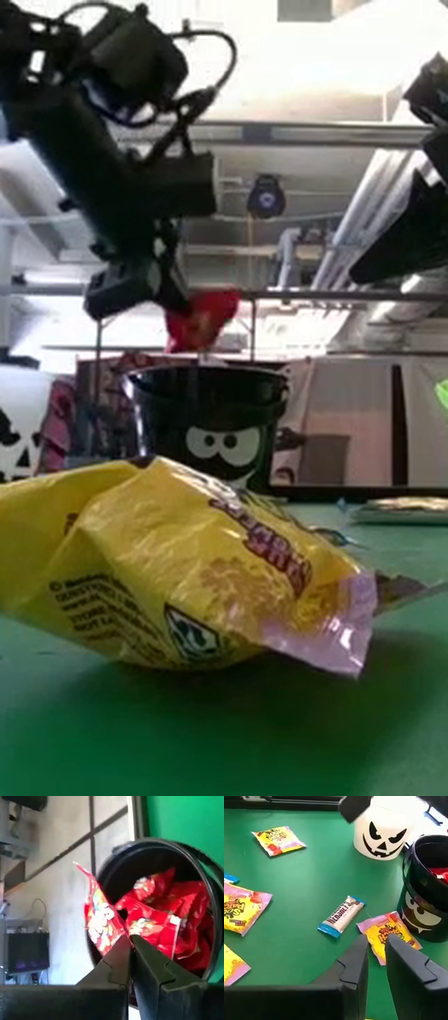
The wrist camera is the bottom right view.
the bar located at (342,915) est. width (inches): 1.2
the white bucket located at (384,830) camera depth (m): 0.388
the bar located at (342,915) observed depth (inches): 12.4
